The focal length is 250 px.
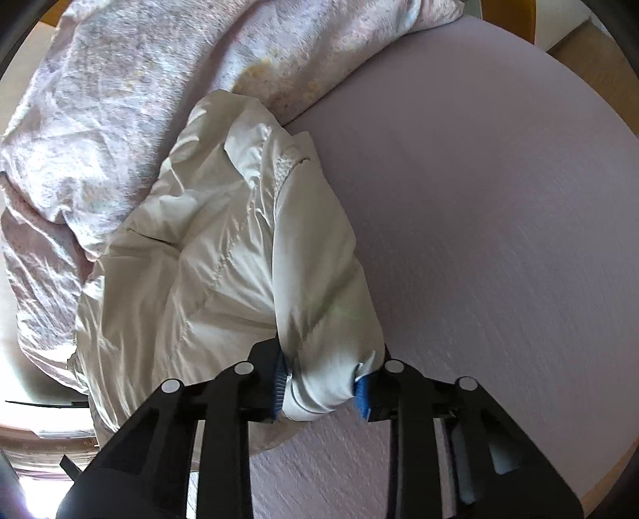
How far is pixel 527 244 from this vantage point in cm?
8.1
